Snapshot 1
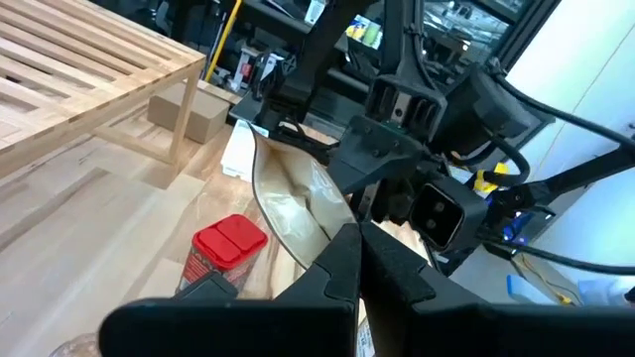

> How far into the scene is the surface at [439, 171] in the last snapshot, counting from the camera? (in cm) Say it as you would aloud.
twenty-nine centimetres
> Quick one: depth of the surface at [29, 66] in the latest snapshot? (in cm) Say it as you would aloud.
twenty-two centimetres
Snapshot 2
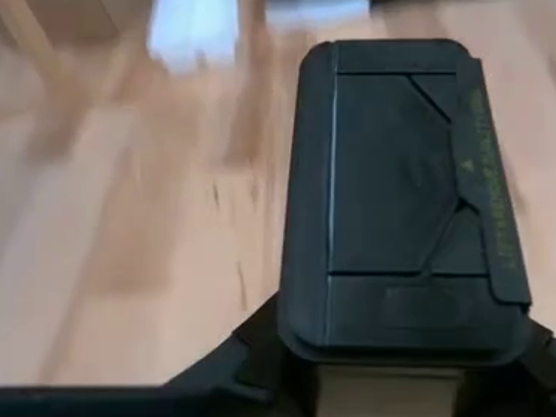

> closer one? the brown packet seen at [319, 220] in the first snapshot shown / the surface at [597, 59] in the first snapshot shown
the brown packet seen at [319, 220] in the first snapshot shown
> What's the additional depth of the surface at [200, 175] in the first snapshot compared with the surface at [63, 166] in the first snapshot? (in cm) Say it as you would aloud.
eleven centimetres
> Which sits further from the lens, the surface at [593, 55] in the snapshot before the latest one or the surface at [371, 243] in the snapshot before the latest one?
the surface at [593, 55] in the snapshot before the latest one
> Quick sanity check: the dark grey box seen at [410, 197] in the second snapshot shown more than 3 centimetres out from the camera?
yes
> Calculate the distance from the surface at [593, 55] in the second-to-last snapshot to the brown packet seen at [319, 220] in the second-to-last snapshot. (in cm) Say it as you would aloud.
two hundred fifty-two centimetres
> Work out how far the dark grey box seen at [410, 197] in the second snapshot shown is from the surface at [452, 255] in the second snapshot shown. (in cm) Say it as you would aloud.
one centimetre
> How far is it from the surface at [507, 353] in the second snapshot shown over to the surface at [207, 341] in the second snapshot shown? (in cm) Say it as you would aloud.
seventeen centimetres
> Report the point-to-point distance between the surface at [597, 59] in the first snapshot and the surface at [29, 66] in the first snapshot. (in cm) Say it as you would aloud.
two hundred fifty-nine centimetres
